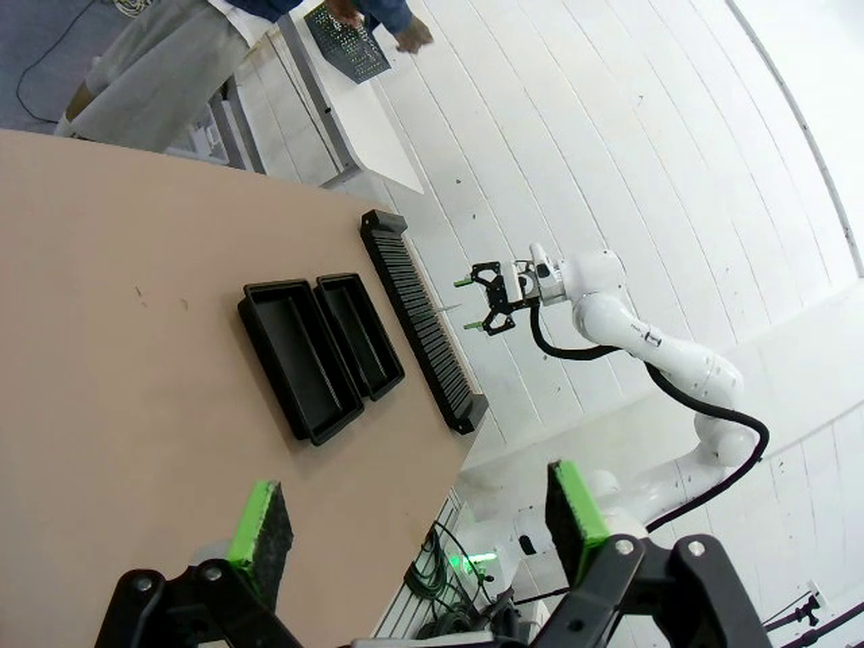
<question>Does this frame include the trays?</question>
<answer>Yes.</answer>
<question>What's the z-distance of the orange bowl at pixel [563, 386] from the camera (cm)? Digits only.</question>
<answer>No orange bowl in this image.</answer>
